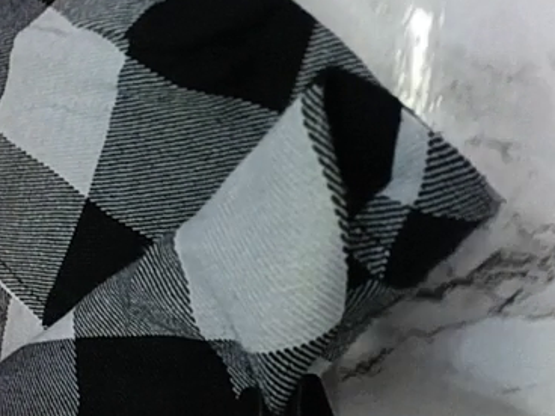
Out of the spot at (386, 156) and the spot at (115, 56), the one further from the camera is the spot at (115, 56).
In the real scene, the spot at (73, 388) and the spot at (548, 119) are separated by 12.9 cm, point to point.
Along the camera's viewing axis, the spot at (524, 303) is 10.2 cm out.
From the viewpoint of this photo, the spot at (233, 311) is 10.4 cm away.
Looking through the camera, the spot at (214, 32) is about 11.6 cm away.
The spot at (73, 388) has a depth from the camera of 12.2 cm.
